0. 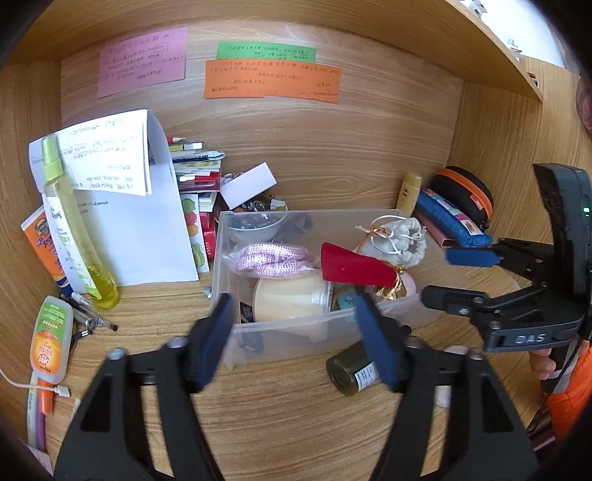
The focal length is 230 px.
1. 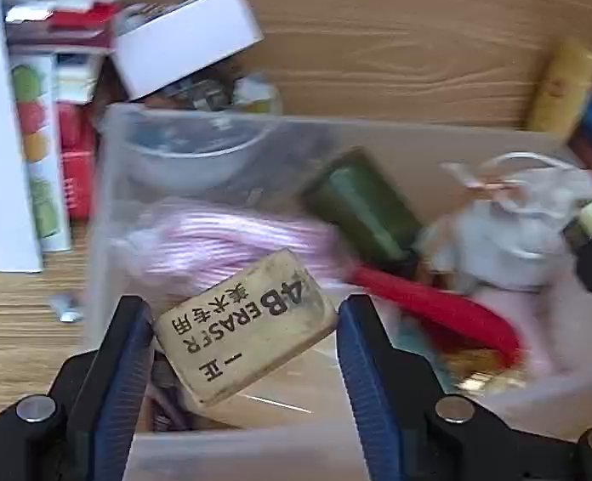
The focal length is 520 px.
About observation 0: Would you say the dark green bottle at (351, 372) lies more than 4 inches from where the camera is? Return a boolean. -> True
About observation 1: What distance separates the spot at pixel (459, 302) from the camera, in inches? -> 7.0 inches
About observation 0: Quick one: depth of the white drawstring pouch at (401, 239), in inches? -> 9.4 inches
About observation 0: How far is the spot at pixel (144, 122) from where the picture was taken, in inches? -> 4.8 inches
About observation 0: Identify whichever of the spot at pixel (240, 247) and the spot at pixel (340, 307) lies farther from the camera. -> The spot at pixel (340, 307)
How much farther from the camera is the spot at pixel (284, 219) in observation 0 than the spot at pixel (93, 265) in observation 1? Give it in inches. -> 5.1 inches
